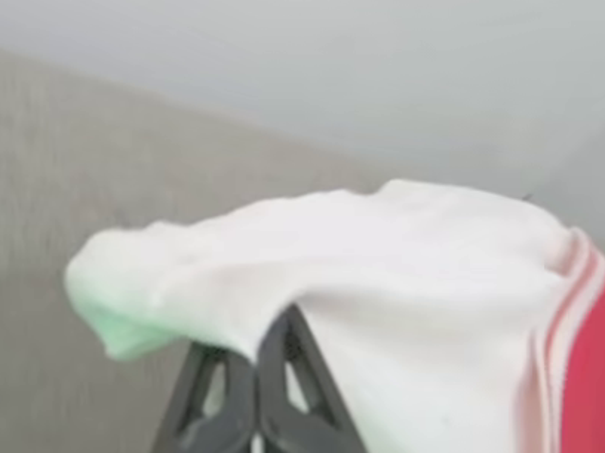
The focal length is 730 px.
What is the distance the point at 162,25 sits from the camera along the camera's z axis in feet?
1.631

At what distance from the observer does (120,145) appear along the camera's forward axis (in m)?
0.289

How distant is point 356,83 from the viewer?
1.959ft

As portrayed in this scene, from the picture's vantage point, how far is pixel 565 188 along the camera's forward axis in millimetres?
815

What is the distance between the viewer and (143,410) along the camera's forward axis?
0.219m

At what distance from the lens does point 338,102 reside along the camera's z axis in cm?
60.9

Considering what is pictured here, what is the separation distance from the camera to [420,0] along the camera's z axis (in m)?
0.547
